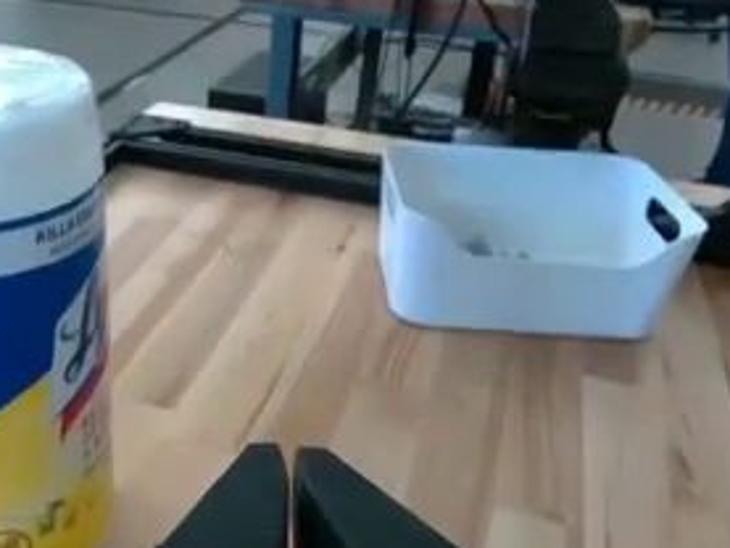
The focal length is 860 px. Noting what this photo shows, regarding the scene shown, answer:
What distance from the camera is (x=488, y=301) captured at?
1.895ft

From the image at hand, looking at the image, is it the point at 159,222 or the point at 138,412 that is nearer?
the point at 138,412

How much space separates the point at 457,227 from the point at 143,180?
286mm

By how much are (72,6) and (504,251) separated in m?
5.214

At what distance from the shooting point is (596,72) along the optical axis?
67.6 cm

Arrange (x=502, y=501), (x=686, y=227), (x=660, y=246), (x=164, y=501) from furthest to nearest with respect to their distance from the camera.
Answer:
1. (x=660, y=246)
2. (x=686, y=227)
3. (x=502, y=501)
4. (x=164, y=501)

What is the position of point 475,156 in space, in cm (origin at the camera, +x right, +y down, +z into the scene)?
(7.9, -8.7, 67.7)

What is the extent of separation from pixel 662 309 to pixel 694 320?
59mm

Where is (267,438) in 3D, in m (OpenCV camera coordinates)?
(-0.054, 0.090, 0.461)

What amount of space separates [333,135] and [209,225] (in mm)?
256

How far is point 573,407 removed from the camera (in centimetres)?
52.7

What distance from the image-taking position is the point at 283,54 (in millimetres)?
2037

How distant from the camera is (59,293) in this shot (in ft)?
0.931

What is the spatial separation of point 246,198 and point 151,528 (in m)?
0.406

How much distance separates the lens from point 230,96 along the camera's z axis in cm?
255.7

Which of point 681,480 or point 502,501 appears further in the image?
point 681,480

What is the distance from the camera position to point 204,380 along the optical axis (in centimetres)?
50.1

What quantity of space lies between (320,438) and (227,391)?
65 mm

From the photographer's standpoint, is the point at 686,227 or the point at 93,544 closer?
the point at 93,544

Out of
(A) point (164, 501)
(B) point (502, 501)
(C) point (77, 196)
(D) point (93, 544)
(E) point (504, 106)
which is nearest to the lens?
(C) point (77, 196)

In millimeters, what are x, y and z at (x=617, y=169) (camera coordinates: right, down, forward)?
(183, -75, 680)

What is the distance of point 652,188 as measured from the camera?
660 millimetres

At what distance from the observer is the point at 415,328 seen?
588mm
